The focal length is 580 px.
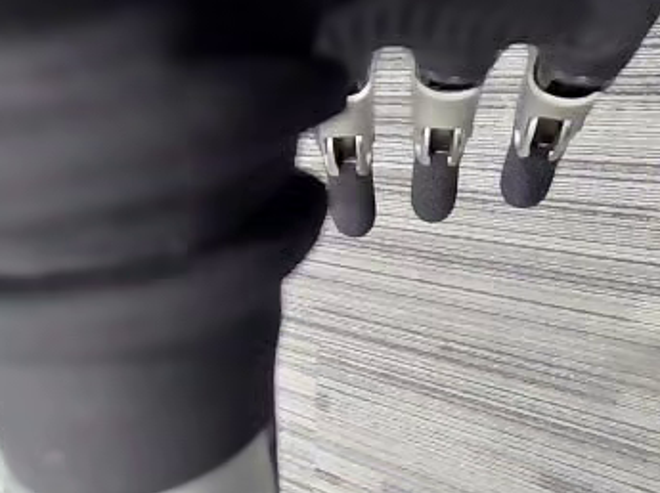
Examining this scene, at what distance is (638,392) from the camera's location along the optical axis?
0.570 metres

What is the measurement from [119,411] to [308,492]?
3.126 feet

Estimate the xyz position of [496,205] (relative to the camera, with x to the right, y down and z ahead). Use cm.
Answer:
(19.1, -4.6, 64.5)

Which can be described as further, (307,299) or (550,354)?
(307,299)

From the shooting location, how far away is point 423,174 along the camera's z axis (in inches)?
6.58

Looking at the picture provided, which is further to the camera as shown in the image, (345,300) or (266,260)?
(345,300)

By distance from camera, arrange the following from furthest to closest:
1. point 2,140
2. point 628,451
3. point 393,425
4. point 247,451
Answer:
point 393,425 → point 628,451 → point 247,451 → point 2,140

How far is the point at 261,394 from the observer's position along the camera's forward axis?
6.4cm

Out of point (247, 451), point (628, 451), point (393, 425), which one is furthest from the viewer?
point (393, 425)

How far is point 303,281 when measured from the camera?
0.856m

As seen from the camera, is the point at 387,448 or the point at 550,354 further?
the point at 387,448

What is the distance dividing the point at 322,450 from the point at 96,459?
0.883m

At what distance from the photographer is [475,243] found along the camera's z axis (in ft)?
2.195

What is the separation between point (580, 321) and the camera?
0.600 metres

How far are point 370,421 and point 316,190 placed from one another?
800 millimetres

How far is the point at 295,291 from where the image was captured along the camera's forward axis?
86.8cm

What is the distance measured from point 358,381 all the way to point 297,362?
0.377ft

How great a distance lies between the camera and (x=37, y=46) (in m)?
0.041

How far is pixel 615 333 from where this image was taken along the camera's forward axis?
57.8cm

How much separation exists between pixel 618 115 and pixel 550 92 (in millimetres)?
505

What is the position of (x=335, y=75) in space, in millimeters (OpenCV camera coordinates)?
(1, -17, 59)

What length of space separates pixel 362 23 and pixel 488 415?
697mm

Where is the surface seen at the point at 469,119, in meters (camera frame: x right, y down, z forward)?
(0.036, -0.032, 0.145)
